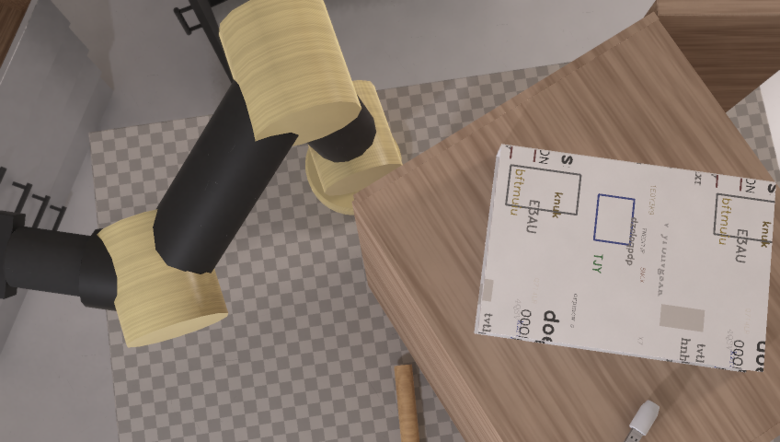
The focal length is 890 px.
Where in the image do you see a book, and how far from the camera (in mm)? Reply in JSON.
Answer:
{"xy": [627, 259], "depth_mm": 631}

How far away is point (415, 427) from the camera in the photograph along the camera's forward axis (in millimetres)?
1201

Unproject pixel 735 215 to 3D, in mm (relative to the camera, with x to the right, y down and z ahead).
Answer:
(247, -4, 637)

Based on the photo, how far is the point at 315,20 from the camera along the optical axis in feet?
2.650

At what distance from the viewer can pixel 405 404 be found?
120.4cm

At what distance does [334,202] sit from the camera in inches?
48.94

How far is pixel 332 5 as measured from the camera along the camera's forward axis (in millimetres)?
2162

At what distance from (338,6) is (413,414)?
1246 millimetres

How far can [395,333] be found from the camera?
49.04 inches

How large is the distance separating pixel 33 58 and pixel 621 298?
4.185 ft

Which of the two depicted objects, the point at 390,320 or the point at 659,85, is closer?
the point at 659,85

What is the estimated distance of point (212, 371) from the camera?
1236 millimetres

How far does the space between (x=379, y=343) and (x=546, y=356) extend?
2.008 ft

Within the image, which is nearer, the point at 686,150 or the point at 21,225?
the point at 686,150

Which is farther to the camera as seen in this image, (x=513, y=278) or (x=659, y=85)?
(x=659, y=85)

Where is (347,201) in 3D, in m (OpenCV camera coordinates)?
(-0.060, -0.028, 1.243)

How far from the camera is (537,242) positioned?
0.633 meters

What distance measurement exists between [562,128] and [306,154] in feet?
2.069
